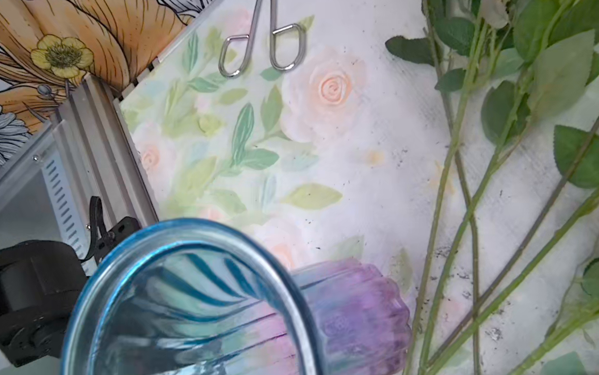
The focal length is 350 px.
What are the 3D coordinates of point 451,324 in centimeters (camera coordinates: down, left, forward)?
(10.3, -12.2, 25.8)

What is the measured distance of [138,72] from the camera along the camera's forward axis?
536 mm

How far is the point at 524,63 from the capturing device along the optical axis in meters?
0.28

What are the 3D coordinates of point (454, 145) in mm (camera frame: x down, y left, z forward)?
(-30, -129, 286)

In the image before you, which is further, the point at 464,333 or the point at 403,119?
the point at 403,119

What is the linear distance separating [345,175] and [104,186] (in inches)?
12.27

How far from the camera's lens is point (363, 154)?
32.5cm

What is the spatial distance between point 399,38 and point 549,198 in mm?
182

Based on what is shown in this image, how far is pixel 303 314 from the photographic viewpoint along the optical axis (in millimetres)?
94

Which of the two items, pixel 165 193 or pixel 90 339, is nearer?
pixel 90 339

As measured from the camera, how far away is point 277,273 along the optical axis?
0.10 m

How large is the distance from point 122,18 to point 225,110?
188 mm

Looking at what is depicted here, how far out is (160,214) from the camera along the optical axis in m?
0.41

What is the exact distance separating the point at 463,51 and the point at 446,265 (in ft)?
0.53

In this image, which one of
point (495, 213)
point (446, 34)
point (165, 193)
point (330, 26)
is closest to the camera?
point (495, 213)

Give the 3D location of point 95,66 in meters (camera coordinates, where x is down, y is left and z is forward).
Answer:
(-0.142, 0.266, 0.504)

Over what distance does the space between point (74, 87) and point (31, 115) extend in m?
0.07

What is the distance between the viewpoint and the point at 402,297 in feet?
0.91

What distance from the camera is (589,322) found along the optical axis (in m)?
0.22

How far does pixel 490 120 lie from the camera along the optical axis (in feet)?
0.92

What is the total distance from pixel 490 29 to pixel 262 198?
24.0 centimetres

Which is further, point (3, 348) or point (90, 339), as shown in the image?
point (3, 348)

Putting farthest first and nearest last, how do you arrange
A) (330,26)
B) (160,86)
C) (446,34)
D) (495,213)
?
(160,86), (330,26), (446,34), (495,213)
